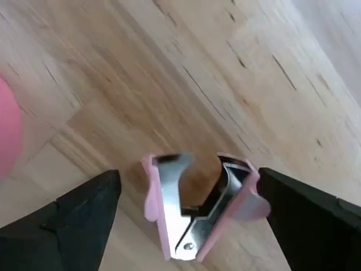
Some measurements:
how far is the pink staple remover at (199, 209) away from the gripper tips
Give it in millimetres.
14 millimetres
